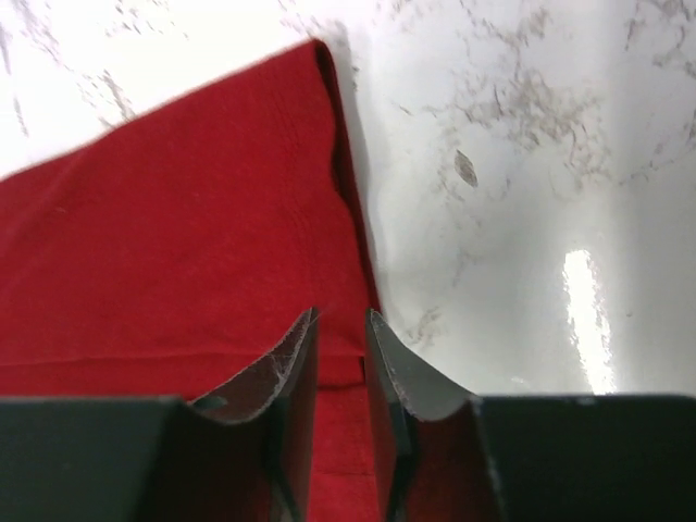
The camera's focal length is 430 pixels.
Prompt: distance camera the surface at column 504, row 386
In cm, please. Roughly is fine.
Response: 16 centimetres.

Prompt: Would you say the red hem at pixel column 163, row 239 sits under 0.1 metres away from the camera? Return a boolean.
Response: False

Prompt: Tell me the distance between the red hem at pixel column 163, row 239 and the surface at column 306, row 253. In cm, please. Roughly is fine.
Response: 8 centimetres.

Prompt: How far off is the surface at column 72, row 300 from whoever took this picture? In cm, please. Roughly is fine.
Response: 24 centimetres.

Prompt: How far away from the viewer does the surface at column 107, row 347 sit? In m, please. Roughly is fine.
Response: 0.23 metres.

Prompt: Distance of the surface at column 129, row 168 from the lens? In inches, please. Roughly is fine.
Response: 8 inches.

